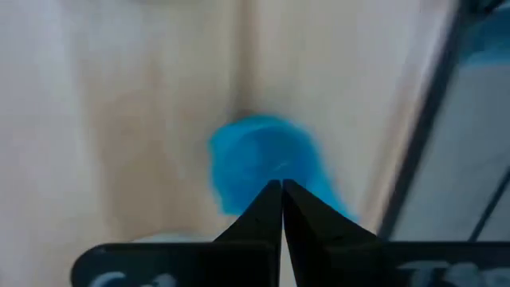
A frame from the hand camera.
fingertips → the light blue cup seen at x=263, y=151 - 62 mm
